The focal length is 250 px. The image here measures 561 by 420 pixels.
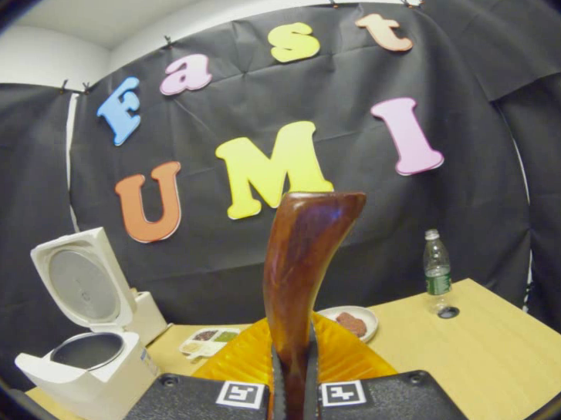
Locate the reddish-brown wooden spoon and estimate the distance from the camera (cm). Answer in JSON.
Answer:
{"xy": [298, 273], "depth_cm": 8.2}

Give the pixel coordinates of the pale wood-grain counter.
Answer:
(489, 367)

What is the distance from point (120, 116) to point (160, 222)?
575 mm

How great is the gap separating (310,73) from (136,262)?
1012 mm

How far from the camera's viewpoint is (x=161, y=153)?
842 millimetres

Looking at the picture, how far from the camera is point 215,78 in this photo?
2.724 feet

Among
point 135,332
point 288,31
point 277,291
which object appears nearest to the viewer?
point 277,291

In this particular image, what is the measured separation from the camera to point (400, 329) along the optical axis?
45.9cm

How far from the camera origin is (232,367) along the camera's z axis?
3.15 inches

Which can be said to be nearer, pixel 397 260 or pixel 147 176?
pixel 397 260

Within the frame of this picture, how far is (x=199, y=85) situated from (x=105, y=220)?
2.313ft

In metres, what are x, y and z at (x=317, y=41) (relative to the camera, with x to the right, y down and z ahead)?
(0.139, -0.784, 0.776)

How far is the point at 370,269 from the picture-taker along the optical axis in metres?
0.712

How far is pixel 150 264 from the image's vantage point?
78.4 cm

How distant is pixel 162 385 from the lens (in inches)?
2.24

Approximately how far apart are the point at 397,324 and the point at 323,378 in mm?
548

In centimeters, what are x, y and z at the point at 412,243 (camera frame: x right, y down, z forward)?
(41.2, 11.6, 69.0)

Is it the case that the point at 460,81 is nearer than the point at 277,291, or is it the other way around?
the point at 277,291

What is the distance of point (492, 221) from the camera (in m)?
0.626
